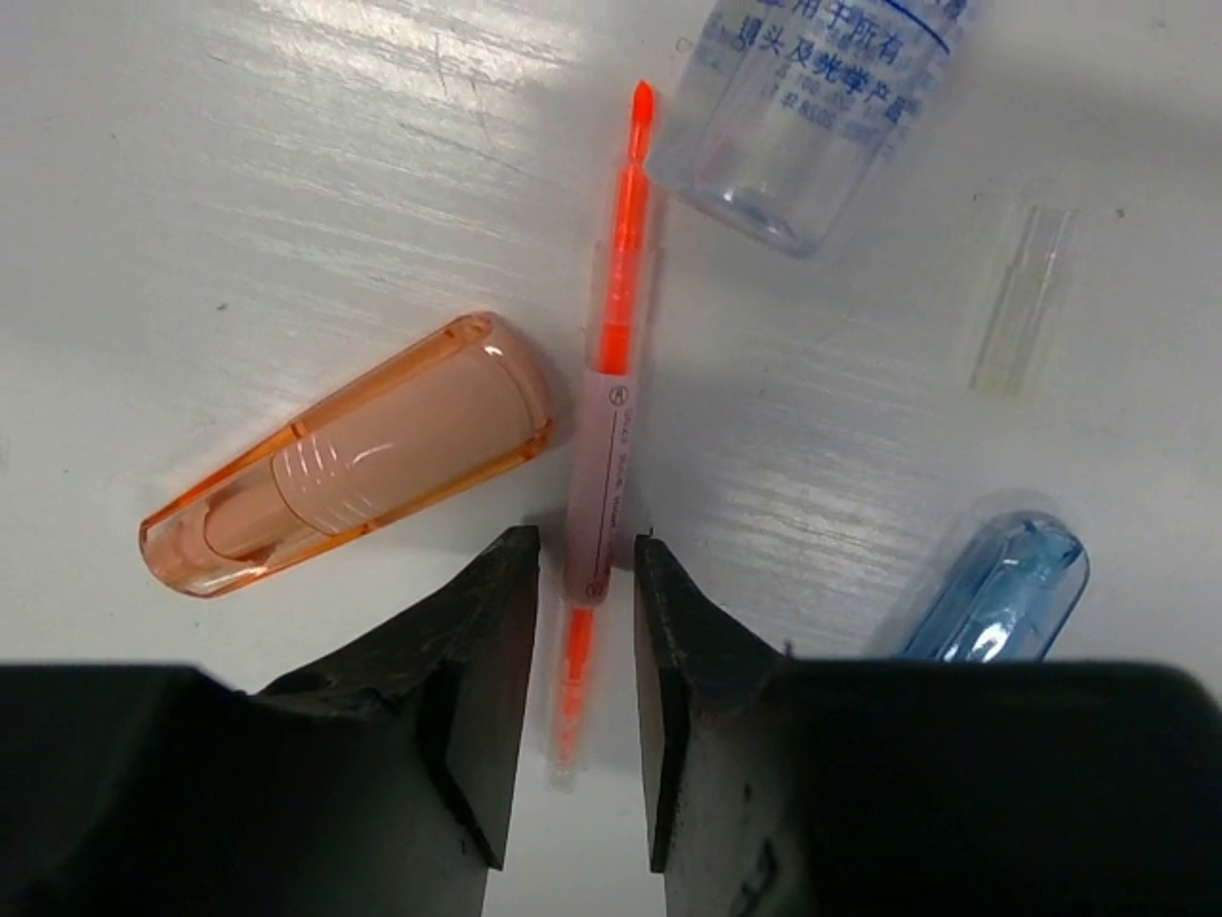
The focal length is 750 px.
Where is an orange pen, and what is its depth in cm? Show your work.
Location: (608, 392)
Opposite edges: (576, 425), (631, 432)
Apparent size = √((631 - 576)² + (432 - 425)²) = 55 px
Actual size ≈ 1.0 cm
Depth = focal length × actual size / apparent size = 750 × 1.0 / 55 = 13.6 cm
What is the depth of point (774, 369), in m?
0.14
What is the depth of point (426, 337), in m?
0.13
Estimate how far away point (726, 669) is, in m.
0.08
